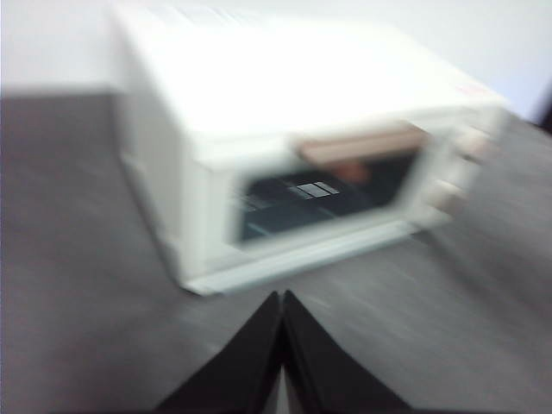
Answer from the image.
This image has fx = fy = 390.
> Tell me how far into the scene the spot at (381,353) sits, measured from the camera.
Roughly 40.6 centimeters.
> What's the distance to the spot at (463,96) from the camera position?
It's about 40.8 centimeters away.
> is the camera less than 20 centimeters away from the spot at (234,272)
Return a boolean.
False
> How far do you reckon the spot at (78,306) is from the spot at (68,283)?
It's about 3.1 centimeters.
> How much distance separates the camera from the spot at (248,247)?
Somewhere near 37.9 centimeters.
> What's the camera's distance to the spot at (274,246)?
The spot at (274,246) sits about 39.9 centimeters away.
